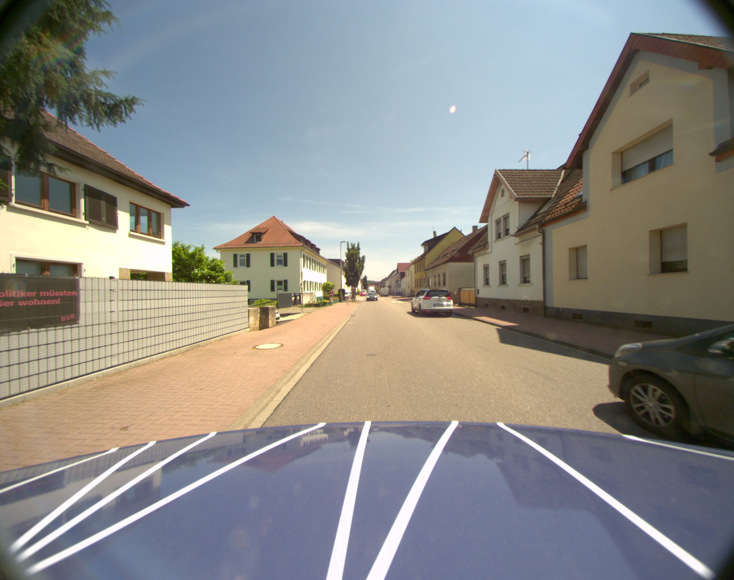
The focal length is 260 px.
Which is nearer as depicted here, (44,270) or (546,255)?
(44,270)

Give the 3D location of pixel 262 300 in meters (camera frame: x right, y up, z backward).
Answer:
(-11.63, -0.83, -28.17)

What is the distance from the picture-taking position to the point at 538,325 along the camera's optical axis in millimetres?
10791

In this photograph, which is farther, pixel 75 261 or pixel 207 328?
pixel 75 261

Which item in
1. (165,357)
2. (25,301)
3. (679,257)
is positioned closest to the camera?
(25,301)

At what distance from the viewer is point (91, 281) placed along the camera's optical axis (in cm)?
904

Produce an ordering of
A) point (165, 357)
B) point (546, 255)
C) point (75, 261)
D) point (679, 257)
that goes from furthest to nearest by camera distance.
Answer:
point (546, 255) > point (75, 261) > point (679, 257) > point (165, 357)

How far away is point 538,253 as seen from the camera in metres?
13.1

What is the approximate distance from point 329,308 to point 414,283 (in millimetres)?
35983

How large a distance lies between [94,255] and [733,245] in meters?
18.3

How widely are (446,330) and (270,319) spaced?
304 inches

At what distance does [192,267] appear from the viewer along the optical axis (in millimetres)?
15627

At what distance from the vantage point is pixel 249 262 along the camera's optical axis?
34505 millimetres

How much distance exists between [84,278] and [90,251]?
3.19ft

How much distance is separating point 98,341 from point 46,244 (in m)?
6.45

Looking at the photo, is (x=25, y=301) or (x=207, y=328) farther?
(x=207, y=328)

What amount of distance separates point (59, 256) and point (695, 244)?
18.2m

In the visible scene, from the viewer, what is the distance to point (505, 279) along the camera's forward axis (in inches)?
667

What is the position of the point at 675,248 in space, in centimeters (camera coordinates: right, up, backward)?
(872, 125, -732)

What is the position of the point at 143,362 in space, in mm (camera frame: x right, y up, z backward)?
(-4689, -1449, -5369)

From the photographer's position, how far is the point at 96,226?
29.9 feet

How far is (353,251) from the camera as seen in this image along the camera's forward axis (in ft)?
115

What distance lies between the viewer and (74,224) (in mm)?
8486
